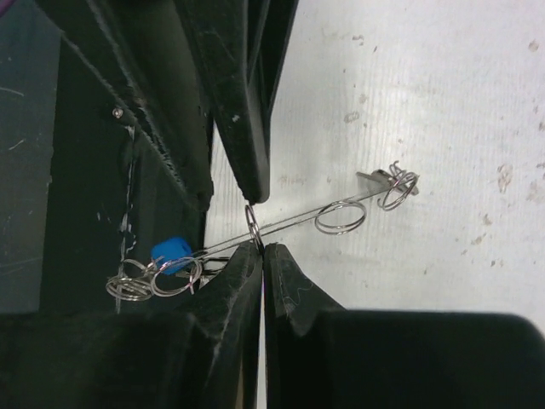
The image puts point (51,267) at a depth of 309 millimetres.
Taking depth into account, point (9,262) and point (14,248) are 13 millimetres apart.
In this image, the depth of point (192,379) is roughly 48 millimetres.
